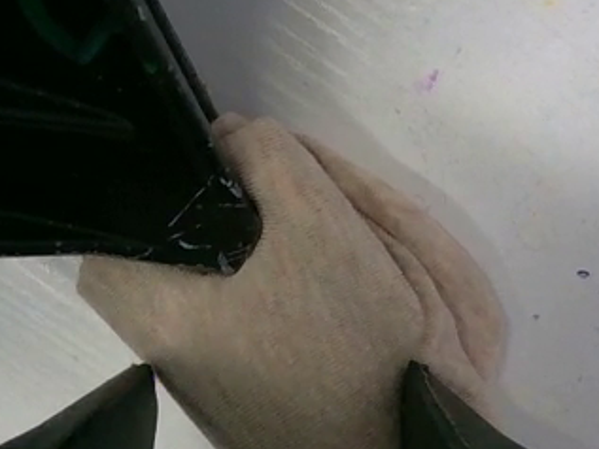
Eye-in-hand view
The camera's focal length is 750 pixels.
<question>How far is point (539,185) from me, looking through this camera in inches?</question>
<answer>6.0 inches</answer>
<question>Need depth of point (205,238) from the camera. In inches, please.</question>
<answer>5.2 inches</answer>
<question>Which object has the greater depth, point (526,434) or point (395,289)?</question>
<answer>point (526,434)</answer>
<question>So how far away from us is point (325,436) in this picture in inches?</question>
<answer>5.2 inches</answer>
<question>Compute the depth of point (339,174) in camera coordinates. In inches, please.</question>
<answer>6.2 inches</answer>
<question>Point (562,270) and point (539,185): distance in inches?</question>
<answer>0.7 inches</answer>
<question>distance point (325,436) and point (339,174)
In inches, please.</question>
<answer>2.2 inches</answer>
